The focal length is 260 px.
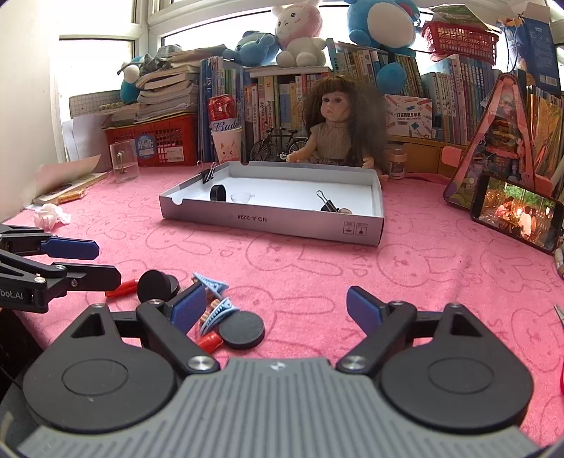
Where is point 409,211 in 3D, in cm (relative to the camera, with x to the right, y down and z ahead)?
(20.5, -2.2, 37.6)

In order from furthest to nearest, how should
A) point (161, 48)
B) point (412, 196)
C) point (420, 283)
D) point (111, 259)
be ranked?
1. point (161, 48)
2. point (412, 196)
3. point (111, 259)
4. point (420, 283)

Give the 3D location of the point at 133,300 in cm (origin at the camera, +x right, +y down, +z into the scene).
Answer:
(-13.4, 7.0, 20.8)

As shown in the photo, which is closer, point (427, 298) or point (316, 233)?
point (427, 298)

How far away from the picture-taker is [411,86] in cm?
52.6

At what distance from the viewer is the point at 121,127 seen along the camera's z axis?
0.685 meters

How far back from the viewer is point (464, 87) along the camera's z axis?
17.91 inches

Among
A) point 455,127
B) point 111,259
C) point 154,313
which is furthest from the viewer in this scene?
point 455,127

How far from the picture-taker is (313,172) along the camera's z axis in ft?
1.635

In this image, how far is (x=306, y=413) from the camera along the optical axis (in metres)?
0.040

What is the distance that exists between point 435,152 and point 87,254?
66.2 cm

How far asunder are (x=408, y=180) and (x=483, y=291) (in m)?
0.376

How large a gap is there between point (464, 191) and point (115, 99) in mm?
1069

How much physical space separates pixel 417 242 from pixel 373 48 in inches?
20.80

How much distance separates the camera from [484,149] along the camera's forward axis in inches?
12.72

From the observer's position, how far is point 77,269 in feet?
0.472

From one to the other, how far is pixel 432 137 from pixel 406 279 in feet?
1.481

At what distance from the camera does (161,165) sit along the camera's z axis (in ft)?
2.399

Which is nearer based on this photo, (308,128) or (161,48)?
(308,128)

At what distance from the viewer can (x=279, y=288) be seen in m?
0.230

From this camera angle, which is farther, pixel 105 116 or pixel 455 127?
pixel 105 116

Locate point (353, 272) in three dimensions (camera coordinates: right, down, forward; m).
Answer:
(0.072, 0.046, 0.247)

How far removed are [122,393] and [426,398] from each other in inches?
2.50
